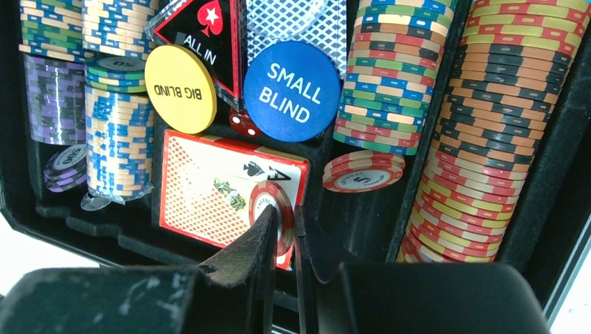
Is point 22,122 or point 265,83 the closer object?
point 265,83

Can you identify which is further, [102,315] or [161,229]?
[161,229]

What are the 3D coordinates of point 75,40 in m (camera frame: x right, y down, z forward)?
(-0.128, -0.075, 0.174)

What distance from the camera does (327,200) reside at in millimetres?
166

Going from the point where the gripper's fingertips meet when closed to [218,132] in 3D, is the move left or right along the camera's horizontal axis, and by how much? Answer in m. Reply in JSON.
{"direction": "left", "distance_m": 0.042}

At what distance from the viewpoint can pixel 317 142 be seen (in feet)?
0.52

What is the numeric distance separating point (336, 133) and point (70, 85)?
0.531 ft

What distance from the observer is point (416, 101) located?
0.403 ft

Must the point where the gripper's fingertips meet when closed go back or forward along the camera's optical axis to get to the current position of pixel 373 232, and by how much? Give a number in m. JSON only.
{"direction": "forward", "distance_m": 0.022}

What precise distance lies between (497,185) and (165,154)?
17.2 centimetres

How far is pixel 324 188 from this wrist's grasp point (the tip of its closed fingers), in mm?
25

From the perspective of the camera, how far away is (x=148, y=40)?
0.539ft

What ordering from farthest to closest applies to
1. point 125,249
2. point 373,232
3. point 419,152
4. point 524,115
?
point 125,249
point 373,232
point 419,152
point 524,115

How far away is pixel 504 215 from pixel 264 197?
11.0cm

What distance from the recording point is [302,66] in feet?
0.47

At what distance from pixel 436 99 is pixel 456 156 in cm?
2.9

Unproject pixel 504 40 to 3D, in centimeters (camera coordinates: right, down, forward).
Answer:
(7.5, -4.7, 10.7)

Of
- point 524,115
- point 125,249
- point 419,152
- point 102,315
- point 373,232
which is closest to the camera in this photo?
point 102,315

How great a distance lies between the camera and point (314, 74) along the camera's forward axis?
14.3 cm

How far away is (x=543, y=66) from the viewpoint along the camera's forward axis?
105 mm

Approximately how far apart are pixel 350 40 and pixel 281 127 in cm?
5.3

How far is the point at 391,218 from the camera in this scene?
0.16m

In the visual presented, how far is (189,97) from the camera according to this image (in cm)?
15.9

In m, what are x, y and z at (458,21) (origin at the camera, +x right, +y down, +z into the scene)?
(0.068, -0.061, 0.124)

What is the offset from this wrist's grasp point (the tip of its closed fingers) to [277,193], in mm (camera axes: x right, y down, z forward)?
(-6, -8, 8)

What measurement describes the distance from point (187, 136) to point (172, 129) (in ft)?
0.04
